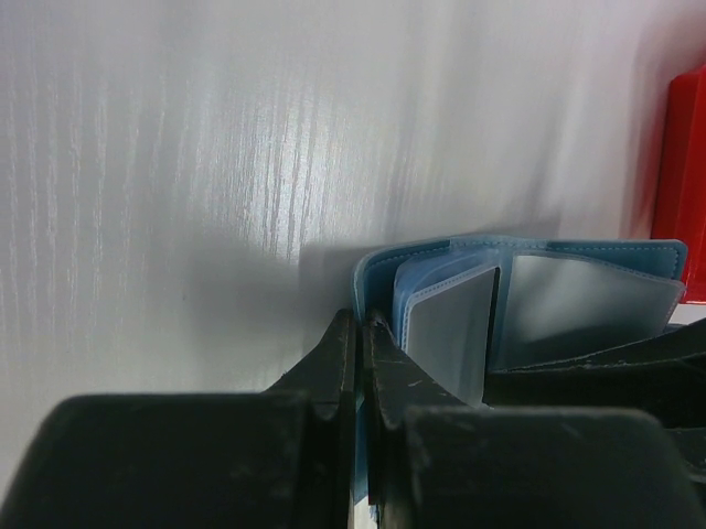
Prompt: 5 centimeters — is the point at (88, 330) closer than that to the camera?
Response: nope

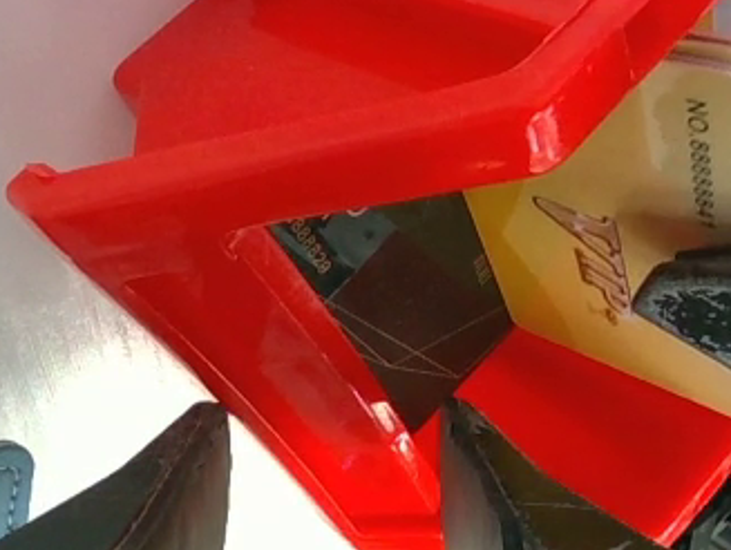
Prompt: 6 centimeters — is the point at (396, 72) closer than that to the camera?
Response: nope

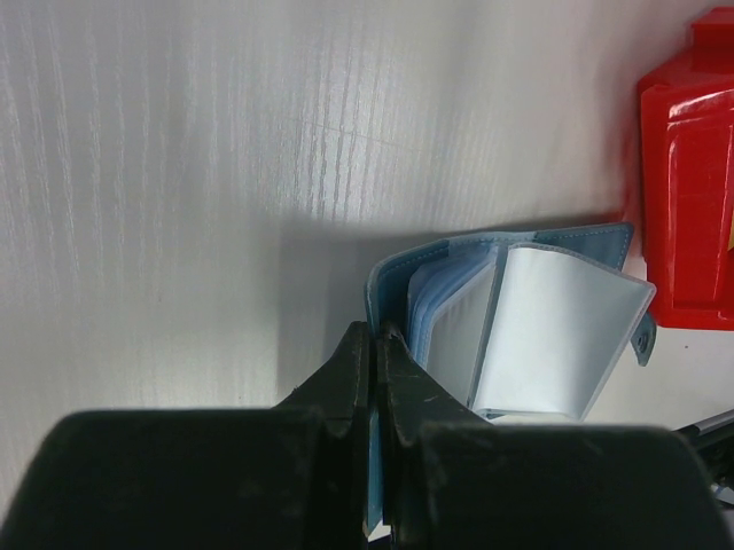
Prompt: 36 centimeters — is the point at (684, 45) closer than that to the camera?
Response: yep

